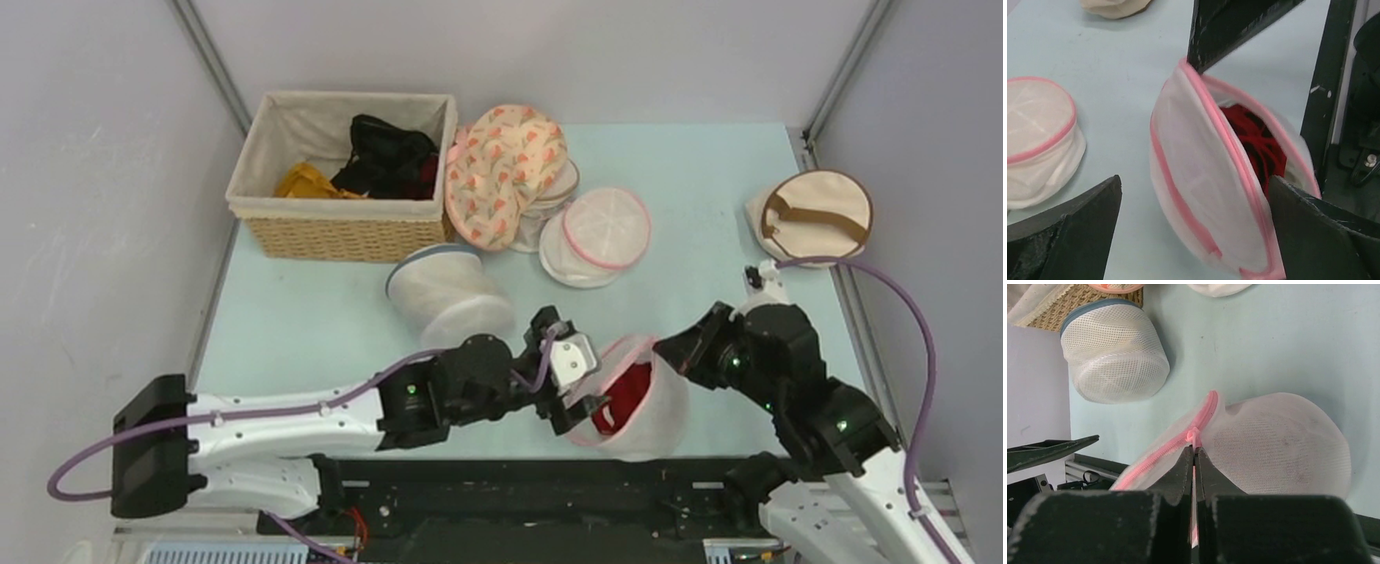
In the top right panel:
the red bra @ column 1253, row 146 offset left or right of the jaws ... Right: 4.6 cm
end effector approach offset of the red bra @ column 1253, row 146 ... 5.3 cm
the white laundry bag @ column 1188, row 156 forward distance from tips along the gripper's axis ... 2.3 cm
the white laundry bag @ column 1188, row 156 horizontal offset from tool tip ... Left: 0.4 cm
